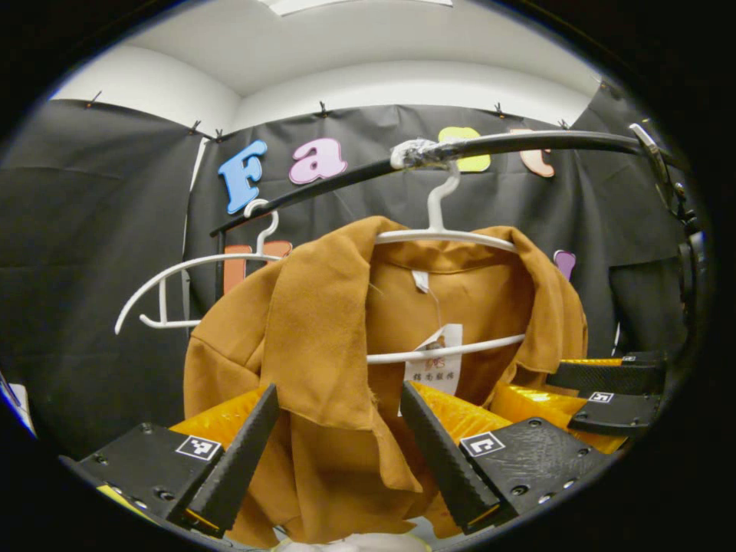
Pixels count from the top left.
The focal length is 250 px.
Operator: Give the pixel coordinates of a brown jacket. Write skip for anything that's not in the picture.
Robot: (341, 336)
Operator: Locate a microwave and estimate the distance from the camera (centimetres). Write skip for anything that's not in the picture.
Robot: skip
